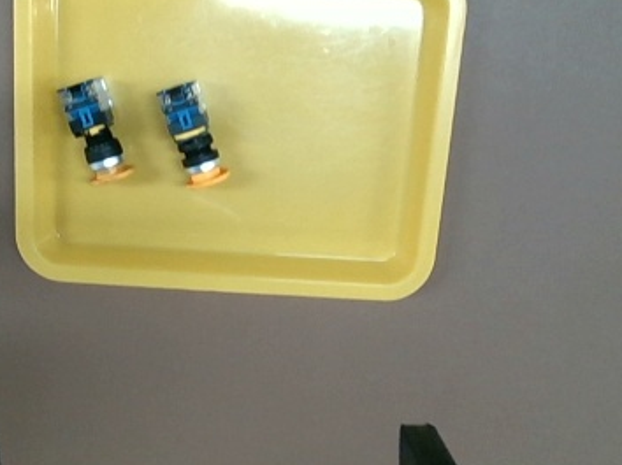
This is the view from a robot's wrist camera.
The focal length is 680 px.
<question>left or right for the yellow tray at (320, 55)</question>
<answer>right</answer>
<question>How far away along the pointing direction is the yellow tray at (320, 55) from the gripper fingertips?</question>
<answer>38.2 centimetres</answer>
